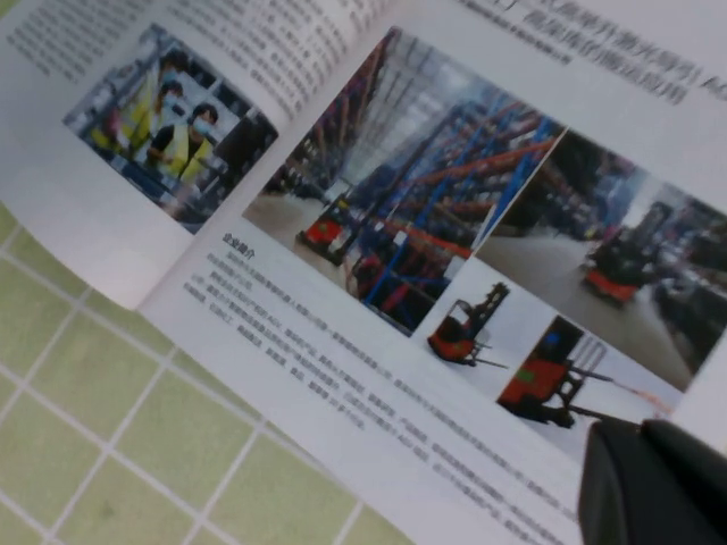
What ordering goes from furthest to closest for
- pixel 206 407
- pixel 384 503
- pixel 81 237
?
pixel 81 237 → pixel 206 407 → pixel 384 503

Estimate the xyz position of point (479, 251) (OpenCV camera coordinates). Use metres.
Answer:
(0.047, -0.014, 0.274)

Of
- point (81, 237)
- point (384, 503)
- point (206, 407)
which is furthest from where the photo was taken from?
point (81, 237)

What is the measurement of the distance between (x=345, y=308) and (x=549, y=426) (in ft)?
0.292

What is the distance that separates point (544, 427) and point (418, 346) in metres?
0.055

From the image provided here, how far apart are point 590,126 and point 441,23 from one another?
81mm

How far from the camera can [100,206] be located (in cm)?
30.3

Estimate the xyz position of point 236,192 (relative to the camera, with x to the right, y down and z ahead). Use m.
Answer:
(-0.054, -0.041, 0.298)

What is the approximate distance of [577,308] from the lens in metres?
0.262

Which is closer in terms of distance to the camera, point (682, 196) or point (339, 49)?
point (682, 196)

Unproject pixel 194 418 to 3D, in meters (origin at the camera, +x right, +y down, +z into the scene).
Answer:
(-0.066, 0.052, 0.274)

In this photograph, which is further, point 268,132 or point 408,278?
point 268,132

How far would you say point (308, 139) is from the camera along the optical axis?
0.983 feet

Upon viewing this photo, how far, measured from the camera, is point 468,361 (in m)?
0.262

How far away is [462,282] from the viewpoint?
272 millimetres

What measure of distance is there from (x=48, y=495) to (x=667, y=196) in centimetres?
27.0

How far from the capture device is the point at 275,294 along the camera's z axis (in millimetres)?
282

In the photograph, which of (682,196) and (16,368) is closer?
(682,196)

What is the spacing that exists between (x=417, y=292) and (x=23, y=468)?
0.174 metres

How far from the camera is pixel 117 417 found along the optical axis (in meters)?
0.279

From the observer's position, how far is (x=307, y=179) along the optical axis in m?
0.294

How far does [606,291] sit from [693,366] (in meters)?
0.040

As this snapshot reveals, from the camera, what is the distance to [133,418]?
0.278 m
